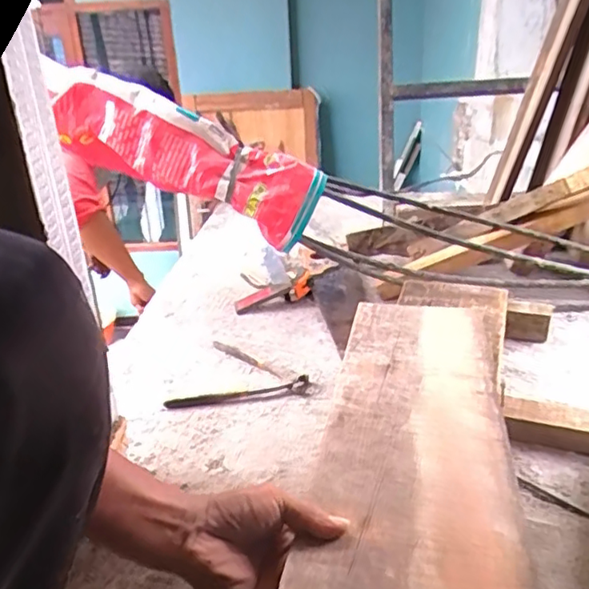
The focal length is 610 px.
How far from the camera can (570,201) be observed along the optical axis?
108.8 cm

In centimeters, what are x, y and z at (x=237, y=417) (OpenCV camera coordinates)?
(-8.4, 18.1, 89.9)

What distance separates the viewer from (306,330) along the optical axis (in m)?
1.117

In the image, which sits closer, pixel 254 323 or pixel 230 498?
pixel 230 498

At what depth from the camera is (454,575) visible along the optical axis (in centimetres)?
44.4

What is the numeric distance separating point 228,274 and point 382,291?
1.239ft

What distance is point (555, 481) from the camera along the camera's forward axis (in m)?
0.740

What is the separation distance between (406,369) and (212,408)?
318 mm

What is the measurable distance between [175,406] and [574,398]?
0.615 metres

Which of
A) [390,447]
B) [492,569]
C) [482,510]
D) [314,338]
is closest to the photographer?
[492,569]

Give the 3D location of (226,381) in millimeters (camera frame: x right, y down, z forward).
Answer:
(-109, 140, 986)

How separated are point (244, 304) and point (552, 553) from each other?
720mm

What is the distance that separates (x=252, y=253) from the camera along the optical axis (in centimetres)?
148.6

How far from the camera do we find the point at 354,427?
2.073 feet

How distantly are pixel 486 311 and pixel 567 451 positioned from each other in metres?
0.270

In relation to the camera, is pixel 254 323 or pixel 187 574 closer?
pixel 187 574

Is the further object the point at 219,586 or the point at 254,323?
the point at 254,323

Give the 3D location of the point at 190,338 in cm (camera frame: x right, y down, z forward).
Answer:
(-19.6, 8.4, 114.6)

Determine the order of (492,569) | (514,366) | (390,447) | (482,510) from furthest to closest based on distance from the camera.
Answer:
1. (514,366)
2. (390,447)
3. (482,510)
4. (492,569)

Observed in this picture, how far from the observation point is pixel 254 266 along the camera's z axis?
1.410 m

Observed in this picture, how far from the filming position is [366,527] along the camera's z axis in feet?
1.614

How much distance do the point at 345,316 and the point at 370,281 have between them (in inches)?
4.43

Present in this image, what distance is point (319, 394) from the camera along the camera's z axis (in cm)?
92.4
